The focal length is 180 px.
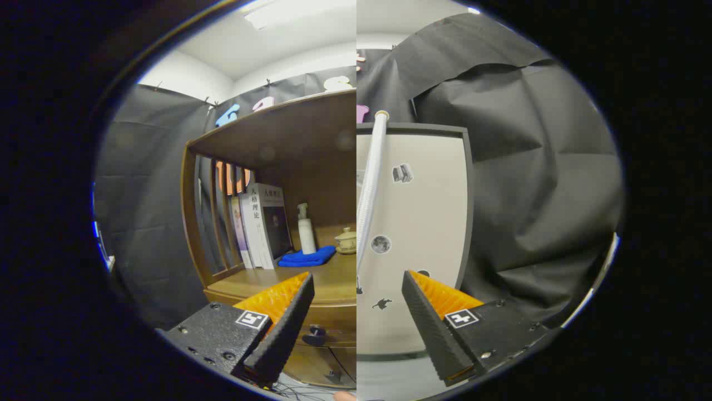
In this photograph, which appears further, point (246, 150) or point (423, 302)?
point (246, 150)

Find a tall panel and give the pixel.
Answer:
(414,234)

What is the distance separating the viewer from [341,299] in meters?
0.250

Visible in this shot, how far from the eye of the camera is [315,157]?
0.562 meters

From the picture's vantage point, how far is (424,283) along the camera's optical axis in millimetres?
114

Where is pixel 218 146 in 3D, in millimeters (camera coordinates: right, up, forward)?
(-344, 155, 307)

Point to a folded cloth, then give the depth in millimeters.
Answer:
[307, 258], 434 millimeters

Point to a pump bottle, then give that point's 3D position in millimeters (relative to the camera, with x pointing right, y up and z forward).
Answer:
(305, 229), at (-170, -95, 528)

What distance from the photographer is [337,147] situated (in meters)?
0.505

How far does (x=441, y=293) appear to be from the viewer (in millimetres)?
95

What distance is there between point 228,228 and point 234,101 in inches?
51.38

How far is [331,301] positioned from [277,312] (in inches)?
8.19

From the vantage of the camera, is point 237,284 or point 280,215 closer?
point 237,284

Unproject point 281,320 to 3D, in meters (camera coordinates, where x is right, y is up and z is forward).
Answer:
(-0.041, -0.070, 0.065)

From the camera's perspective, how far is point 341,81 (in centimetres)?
96.5

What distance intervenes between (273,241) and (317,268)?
15.6cm

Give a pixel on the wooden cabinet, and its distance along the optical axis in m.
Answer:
[311,167], 0.579 m

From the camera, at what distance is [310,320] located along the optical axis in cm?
23.6

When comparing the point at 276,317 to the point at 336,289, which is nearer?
the point at 276,317

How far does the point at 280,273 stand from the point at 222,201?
10.80 inches

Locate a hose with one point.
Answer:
(371, 184)

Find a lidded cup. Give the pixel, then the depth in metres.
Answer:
(347, 240), 0.497 metres

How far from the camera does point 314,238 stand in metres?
0.568
